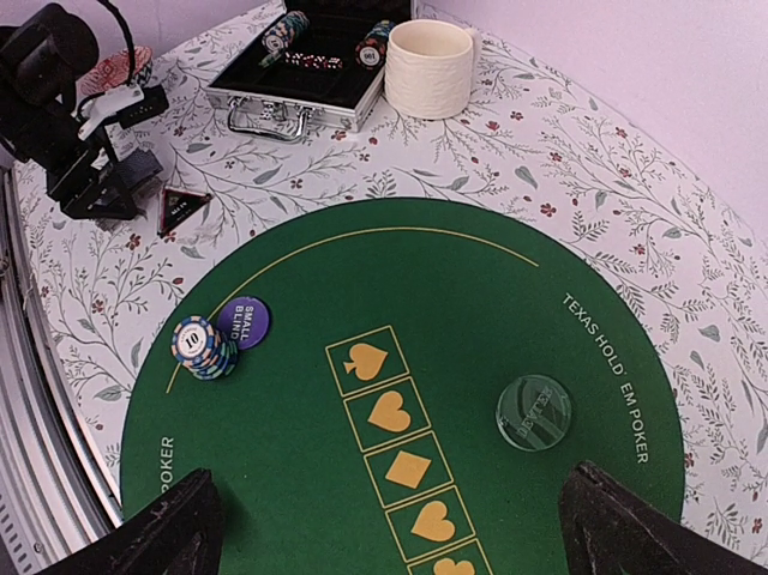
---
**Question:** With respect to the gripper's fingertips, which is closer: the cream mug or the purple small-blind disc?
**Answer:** purple small-blind disc

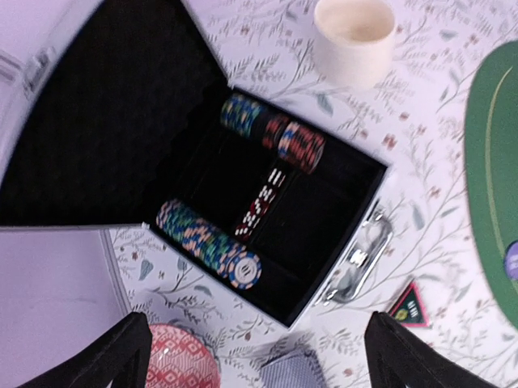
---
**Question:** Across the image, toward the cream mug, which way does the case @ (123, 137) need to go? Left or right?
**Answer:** right

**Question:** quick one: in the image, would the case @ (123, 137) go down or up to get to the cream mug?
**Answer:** up

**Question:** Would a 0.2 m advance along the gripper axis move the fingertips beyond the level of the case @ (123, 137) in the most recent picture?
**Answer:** yes

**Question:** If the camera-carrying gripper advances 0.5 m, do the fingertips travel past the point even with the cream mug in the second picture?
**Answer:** yes

